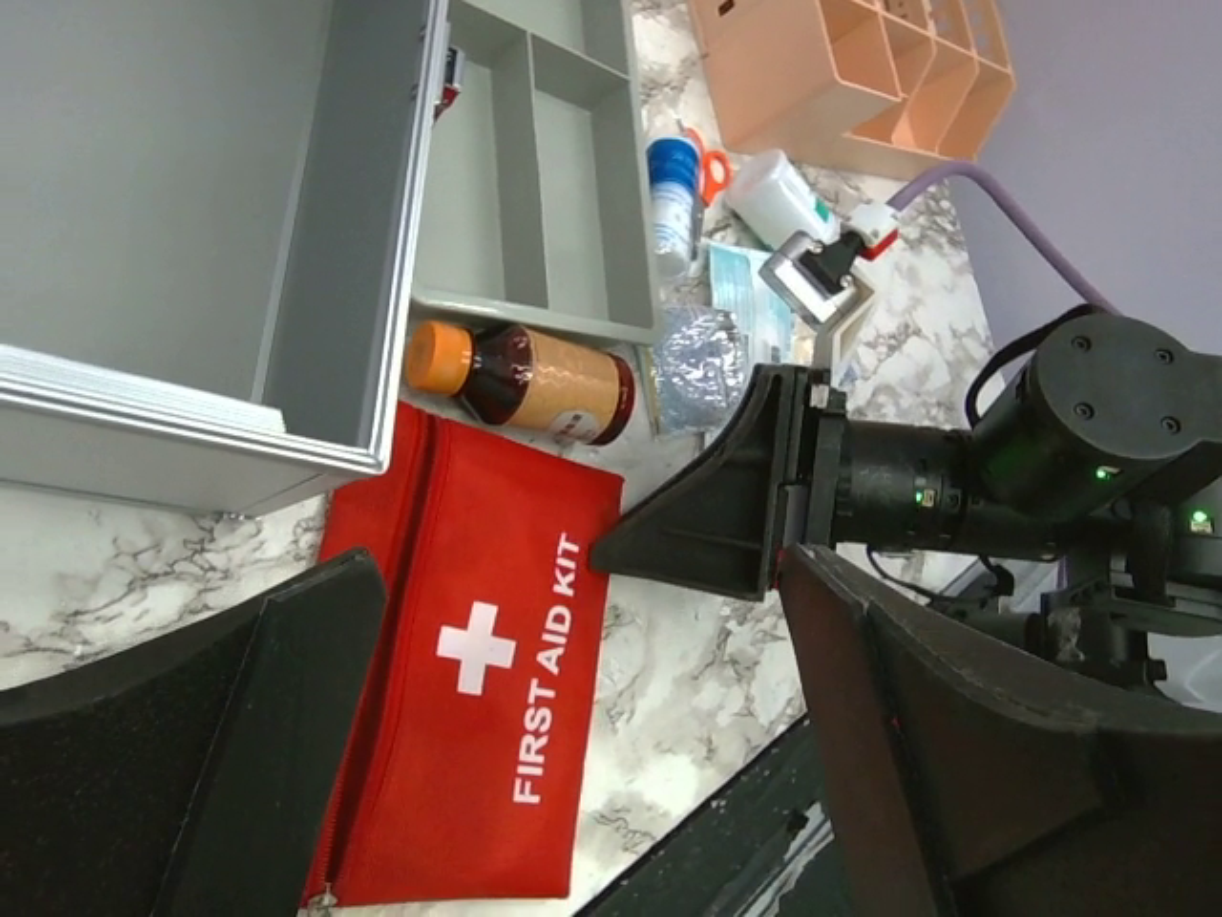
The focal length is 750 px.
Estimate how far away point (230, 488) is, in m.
0.212
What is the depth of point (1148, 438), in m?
0.241
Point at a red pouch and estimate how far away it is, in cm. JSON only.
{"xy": [455, 793], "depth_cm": 28.5}
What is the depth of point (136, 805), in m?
0.072
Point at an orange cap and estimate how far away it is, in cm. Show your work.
Location: (440, 348)
Edge pixels: (433, 390), (446, 323)
Apparent span = sqrt((446 - 433)**2 + (390 - 323)**2) = 68 px
True span ~ 2.7 cm
Depth = focal length * true span / apparent span = 750 * 2.7 / 68 = 29.8 cm
